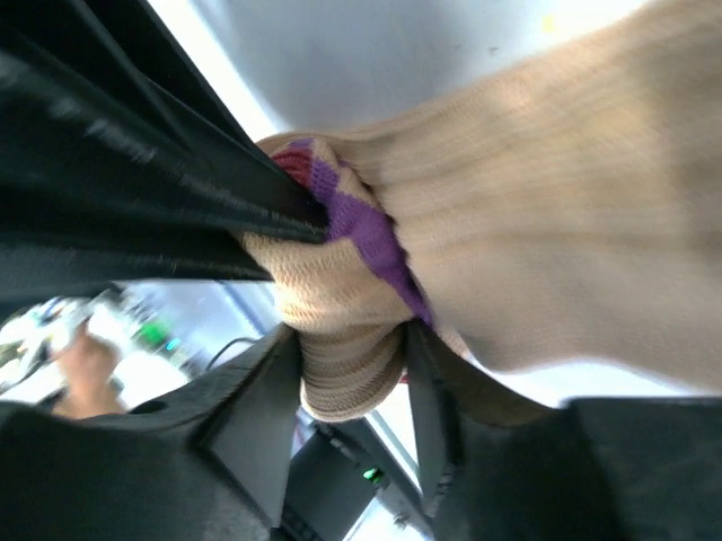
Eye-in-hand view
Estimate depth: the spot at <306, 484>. Depth: 29.0 centimetres.
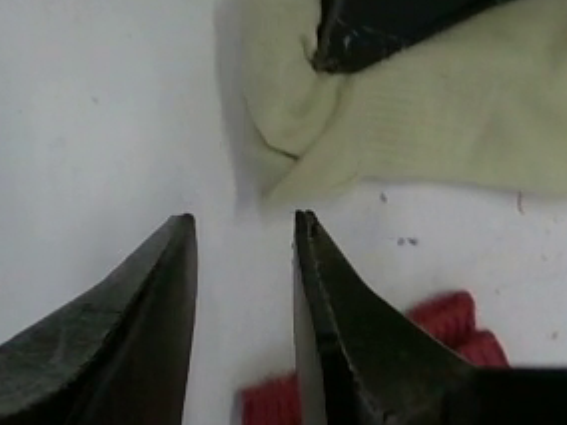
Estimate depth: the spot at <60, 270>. Depth: 20.8 centimetres.
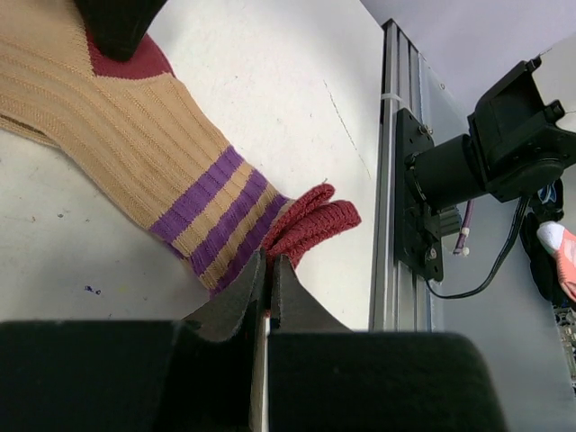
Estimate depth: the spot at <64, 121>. Depth: 14.9 centimetres.
